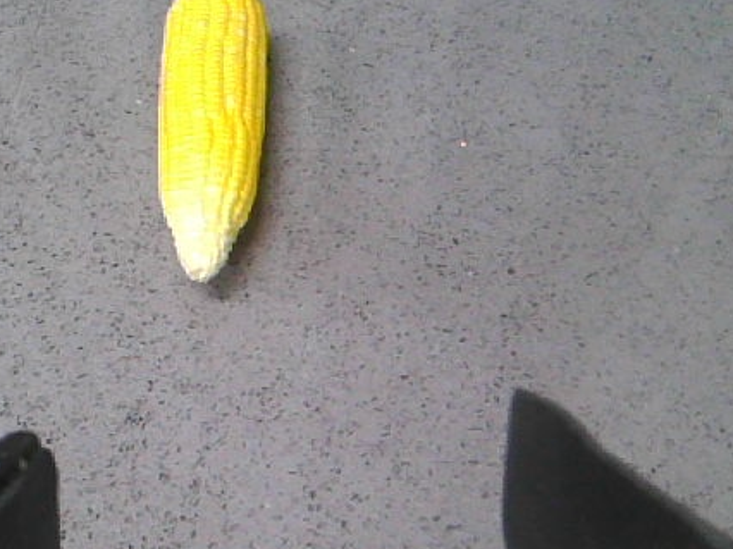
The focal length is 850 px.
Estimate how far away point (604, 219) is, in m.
0.380
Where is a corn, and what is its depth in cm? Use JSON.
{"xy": [215, 28], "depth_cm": 39.8}
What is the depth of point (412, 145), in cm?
41.3
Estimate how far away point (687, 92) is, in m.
0.436
